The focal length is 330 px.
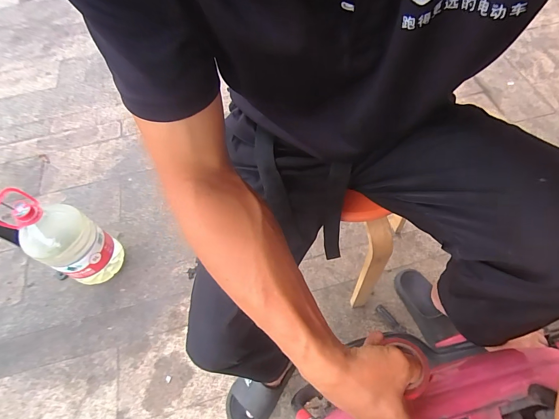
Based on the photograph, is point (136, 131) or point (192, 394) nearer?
point (192, 394)

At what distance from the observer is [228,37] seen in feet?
0.770

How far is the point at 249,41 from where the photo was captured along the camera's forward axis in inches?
9.40

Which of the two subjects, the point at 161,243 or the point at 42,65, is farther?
the point at 42,65

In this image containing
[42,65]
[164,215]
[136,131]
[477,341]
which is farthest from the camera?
[42,65]

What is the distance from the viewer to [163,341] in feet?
2.997

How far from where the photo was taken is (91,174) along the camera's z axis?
3.990ft

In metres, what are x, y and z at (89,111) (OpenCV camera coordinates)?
(-0.806, -0.418, 1.418)

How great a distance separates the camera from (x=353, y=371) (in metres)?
0.282

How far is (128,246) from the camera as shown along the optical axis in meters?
1.053

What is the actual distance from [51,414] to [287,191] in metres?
0.840

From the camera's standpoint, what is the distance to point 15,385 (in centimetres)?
85.7

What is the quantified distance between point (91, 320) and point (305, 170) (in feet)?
2.629

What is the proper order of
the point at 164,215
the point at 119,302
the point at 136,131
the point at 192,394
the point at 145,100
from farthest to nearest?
the point at 136,131 → the point at 164,215 → the point at 119,302 → the point at 192,394 → the point at 145,100

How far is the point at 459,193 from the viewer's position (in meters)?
0.311

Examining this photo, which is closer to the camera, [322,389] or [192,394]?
[322,389]

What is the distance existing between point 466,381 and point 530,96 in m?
1.291

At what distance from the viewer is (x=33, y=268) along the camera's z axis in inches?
40.44

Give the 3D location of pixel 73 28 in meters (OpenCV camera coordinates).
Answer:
(-1.127, -0.995, 1.823)

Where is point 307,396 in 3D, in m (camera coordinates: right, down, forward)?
(0.048, 0.309, 0.546)

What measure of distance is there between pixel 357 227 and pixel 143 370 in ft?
2.338

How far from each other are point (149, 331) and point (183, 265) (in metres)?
0.203

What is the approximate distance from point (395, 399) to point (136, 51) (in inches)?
13.59
